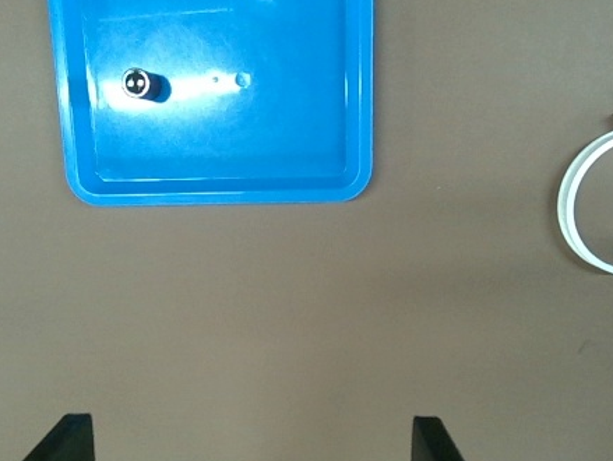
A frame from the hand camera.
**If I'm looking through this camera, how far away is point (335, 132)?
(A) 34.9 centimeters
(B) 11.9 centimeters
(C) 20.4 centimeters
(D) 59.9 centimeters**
(D) 59.9 centimeters

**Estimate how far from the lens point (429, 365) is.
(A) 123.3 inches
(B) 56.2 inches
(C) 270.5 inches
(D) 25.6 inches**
(D) 25.6 inches

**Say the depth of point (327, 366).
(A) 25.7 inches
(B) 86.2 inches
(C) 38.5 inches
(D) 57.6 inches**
(A) 25.7 inches

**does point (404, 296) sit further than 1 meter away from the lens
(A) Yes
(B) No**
(B) No

